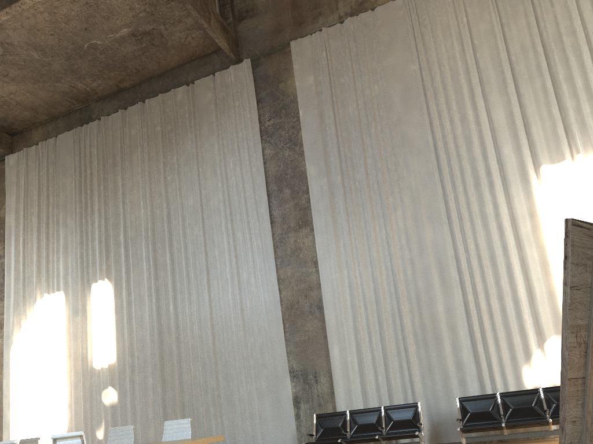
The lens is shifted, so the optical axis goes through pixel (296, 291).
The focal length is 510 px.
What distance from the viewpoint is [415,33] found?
9913 millimetres

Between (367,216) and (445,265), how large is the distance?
5.70 feet

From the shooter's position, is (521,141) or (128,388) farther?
(128,388)

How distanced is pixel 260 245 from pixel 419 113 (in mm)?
4025

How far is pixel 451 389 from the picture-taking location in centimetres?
865

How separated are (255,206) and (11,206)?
7.41 metres

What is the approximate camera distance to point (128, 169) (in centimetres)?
1224

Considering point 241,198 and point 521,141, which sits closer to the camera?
point 521,141

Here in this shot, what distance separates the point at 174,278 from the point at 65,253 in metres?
3.35

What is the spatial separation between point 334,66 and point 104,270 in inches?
274

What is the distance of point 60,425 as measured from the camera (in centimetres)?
1183

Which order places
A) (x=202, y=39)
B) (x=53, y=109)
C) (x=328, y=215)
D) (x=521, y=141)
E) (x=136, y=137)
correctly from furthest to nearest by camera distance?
1. (x=53, y=109)
2. (x=136, y=137)
3. (x=202, y=39)
4. (x=328, y=215)
5. (x=521, y=141)

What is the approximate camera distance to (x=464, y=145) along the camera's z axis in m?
9.26

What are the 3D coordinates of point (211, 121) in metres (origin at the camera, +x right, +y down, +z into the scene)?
(-1.92, -3.84, 11.55)

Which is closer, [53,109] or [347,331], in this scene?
[347,331]

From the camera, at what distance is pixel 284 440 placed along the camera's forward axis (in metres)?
9.68

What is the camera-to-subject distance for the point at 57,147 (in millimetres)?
13343

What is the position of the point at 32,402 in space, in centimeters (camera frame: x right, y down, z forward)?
(-631, 268, 1218)

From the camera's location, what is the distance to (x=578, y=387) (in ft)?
5.97

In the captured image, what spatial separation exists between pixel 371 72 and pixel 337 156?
6.07 ft

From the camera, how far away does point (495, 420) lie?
24.7ft

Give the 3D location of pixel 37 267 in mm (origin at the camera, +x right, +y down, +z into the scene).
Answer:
(-6552, -592, 12896)

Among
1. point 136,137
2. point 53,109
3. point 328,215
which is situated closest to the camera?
point 328,215
